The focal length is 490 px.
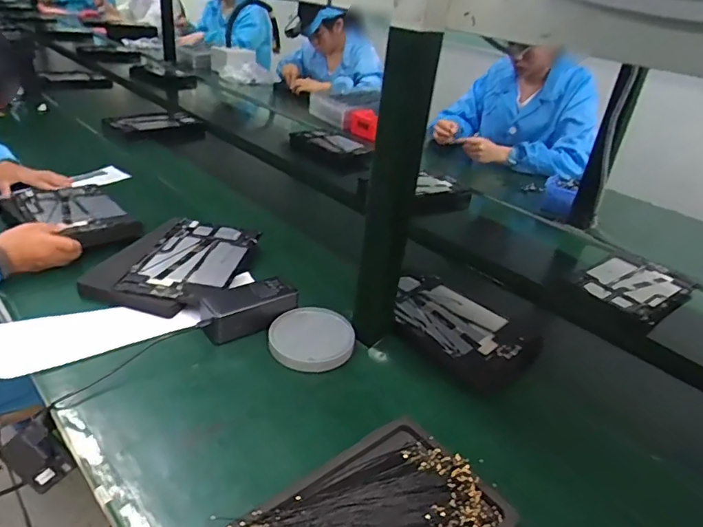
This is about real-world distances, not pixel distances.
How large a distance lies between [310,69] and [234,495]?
196.0 centimetres

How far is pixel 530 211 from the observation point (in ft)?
3.914

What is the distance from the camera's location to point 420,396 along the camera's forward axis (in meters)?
0.617

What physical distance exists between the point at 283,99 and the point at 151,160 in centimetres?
97.0

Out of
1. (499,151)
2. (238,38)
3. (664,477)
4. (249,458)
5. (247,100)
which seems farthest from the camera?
(238,38)

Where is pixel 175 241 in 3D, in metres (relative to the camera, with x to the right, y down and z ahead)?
(-0.293, -0.037, 0.819)

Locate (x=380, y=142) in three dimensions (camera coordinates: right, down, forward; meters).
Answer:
(0.032, -0.135, 0.553)

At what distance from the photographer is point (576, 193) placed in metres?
1.106

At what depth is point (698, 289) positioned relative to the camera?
0.892 metres

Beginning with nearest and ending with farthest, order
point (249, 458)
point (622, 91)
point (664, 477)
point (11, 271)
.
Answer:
point (249, 458)
point (664, 477)
point (11, 271)
point (622, 91)

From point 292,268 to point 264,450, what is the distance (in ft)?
1.248

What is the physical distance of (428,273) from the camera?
83.1 centimetres

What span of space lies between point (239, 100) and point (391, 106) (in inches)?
67.67

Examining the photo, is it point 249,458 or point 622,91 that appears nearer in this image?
point 249,458

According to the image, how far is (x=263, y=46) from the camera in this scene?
8.270 feet

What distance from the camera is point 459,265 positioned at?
896 mm

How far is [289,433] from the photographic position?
532mm

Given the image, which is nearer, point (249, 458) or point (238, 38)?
point (249, 458)

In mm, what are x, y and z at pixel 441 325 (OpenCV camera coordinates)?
(131, 89, 713)

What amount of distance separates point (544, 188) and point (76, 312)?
1.083 m

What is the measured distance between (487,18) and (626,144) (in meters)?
0.923

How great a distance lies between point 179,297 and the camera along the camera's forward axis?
68.5 centimetres

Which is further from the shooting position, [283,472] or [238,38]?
[238,38]
